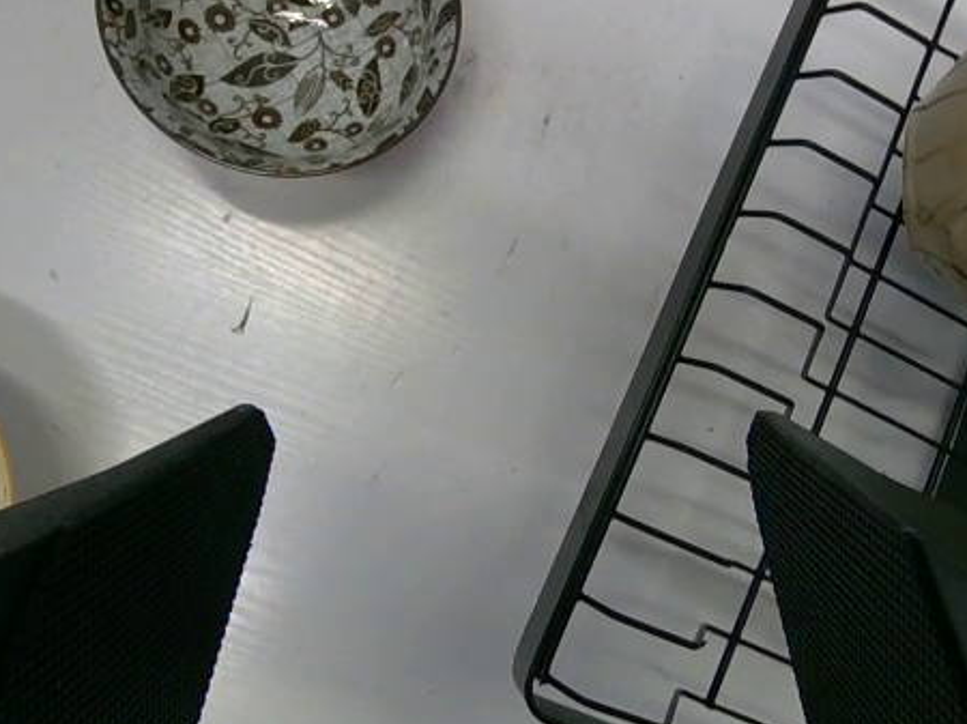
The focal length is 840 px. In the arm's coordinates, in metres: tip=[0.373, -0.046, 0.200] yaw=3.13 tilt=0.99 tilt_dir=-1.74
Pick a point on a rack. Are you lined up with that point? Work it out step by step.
Rack: pixel (802, 310)
Spot straight below the gripper: (414, 411)
Gap right in the image ≈ 0.168 m
Gap up in the image ≈ 0.046 m
Image right, in the arm's axes = (cos(yaw), sin(yaw)) = (cos(3.13), sin(3.13)) = (-1.000, 0.012)
Image up, in the arm's axes = (-sin(yaw), cos(yaw)) = (-0.012, -1.000)
Move = gap right * image right + gap up * image up = 0.168 * (-1.000, 0.012) + 0.046 * (-0.012, -1.000) = (-0.169, -0.044) m
Target = tip + move = (0.373, -0.046) + (-0.169, -0.044) = (0.204, -0.090) m
Length of the move = sqrt((-0.169)^2 + (-0.044)^2) = 0.175 m
Lined up (within 0.02 m)? 0.175 >= 0.02, so no
